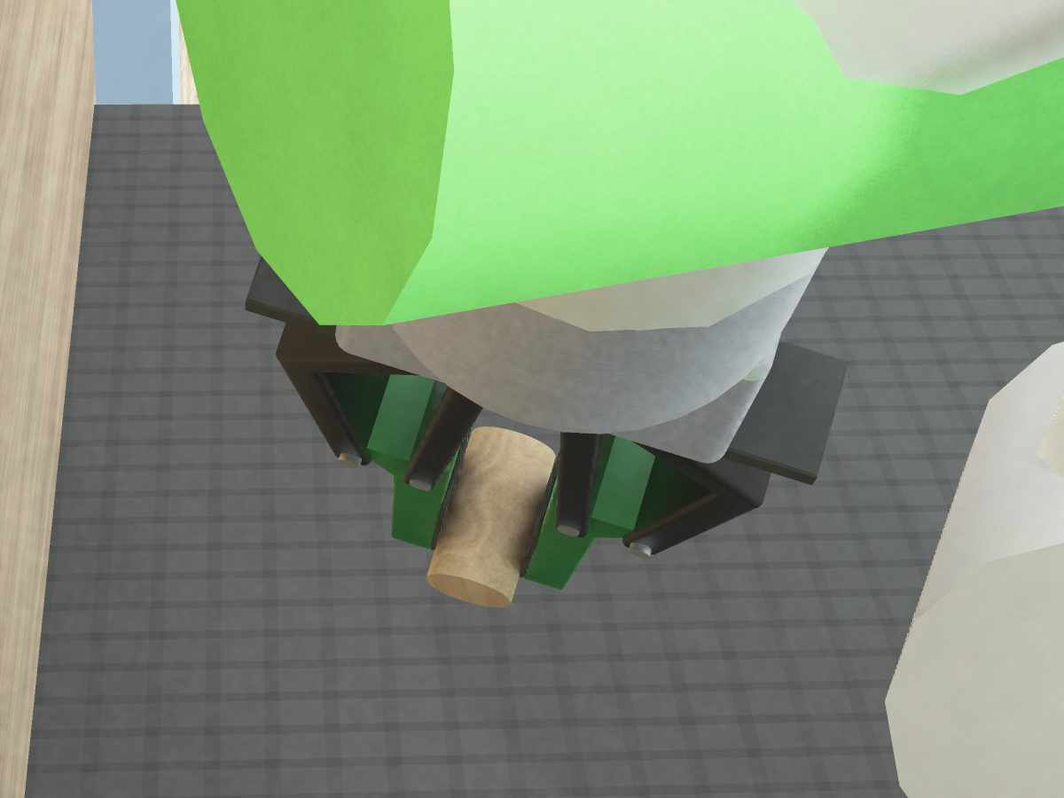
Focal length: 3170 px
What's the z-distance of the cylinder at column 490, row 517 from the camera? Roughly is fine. Approx. 69 cm
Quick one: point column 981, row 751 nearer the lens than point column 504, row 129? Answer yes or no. No
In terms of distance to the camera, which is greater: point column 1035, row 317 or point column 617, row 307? Point column 1035, row 317
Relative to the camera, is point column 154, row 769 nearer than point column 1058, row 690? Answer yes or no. No
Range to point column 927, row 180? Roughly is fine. Approx. 38 cm
